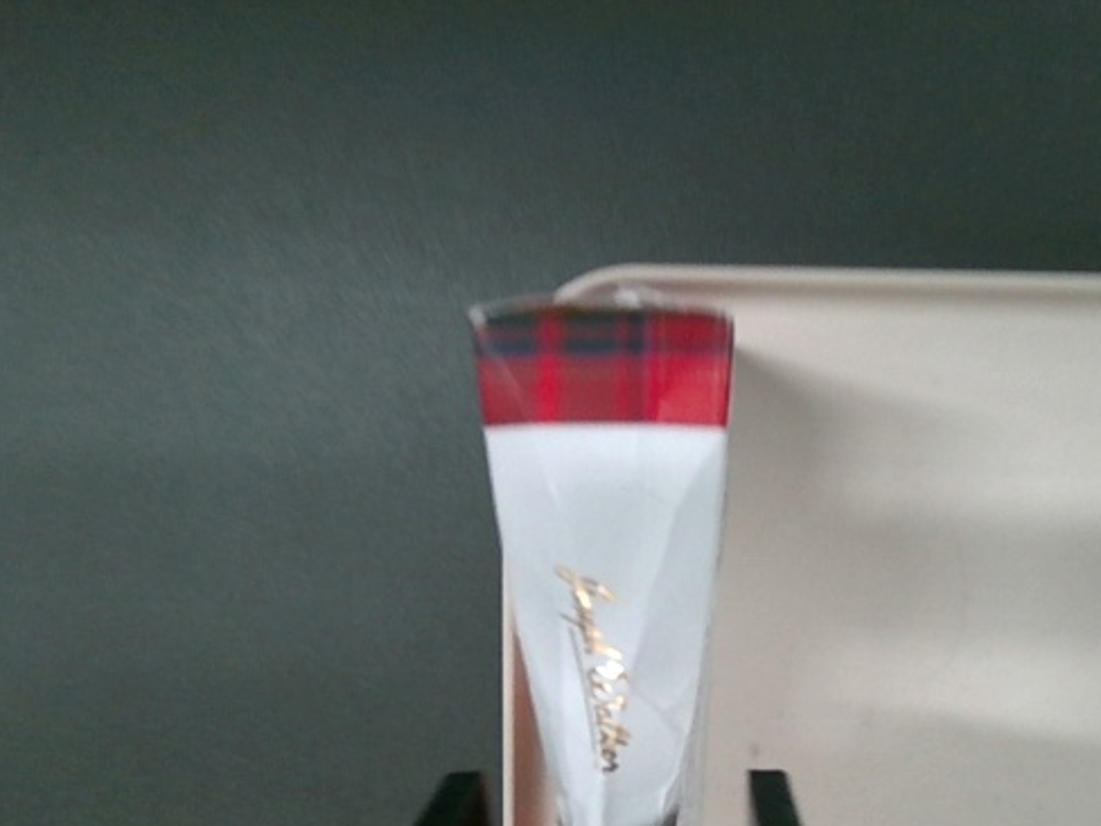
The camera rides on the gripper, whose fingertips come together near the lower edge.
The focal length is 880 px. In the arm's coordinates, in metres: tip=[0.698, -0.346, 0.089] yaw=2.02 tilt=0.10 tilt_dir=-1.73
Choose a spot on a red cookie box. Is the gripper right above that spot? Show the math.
Red cookie box: at (605, 560)
Going straight down, the gripper lands at: (606, 806)
Gap right in the image ≈ 0.006 m
Gap up in the image ≈ 0.051 m
Image right, in the arm's axes = (cos(yaw), sin(yaw)) = (cos(2.02), sin(2.02)) = (-0.434, 0.901)
Image up, in the arm's axes = (-sin(yaw), cos(yaw)) = (-0.901, -0.434)
Move = gap right × image right + gap up × image up = 0.006 × (-0.434, 0.901) + 0.051 × (-0.901, -0.434) = (-0.049, -0.017) m
New position = tip + move = (0.698, -0.346) + (-0.049, -0.017) = (0.649, -0.363) m
Length of the move = √((-0.049)² + (-0.017)²) = 0.052 m
Lined up (within 0.02 m)? 0.052 ≥ 0.02, so no
